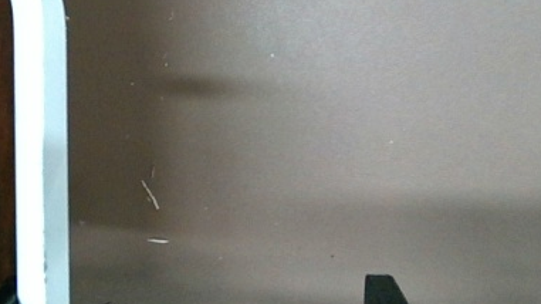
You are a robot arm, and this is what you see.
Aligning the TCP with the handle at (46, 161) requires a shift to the left.
